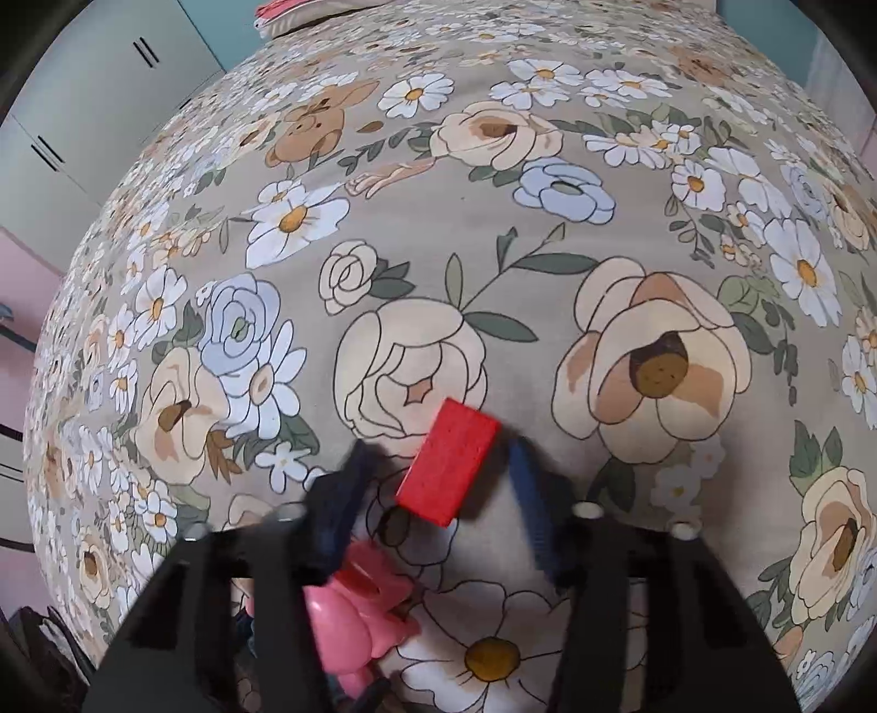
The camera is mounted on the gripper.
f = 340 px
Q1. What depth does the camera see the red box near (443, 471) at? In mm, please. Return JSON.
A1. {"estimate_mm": 98}

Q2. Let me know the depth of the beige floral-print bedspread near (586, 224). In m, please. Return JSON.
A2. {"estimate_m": 0.136}

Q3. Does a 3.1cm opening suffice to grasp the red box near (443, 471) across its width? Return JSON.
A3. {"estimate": true}

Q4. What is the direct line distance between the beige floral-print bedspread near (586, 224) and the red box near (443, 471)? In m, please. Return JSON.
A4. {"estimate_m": 0.124}

